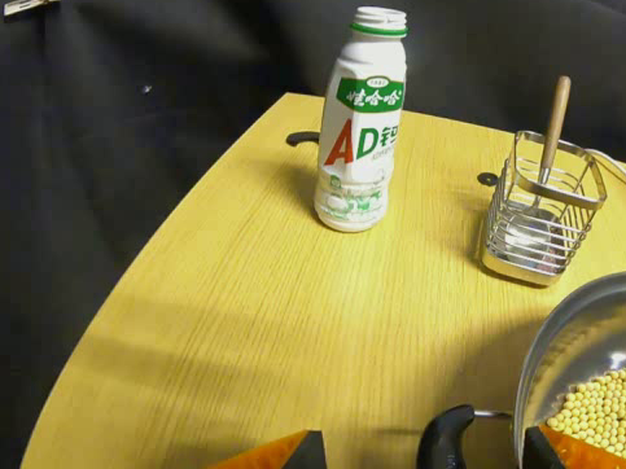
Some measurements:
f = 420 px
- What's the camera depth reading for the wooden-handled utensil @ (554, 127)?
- 30.8 cm
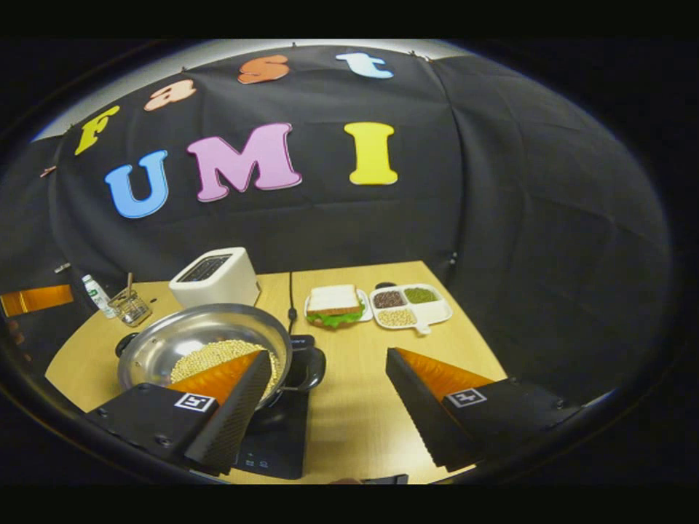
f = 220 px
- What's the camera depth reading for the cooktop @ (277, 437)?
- 15.4 cm
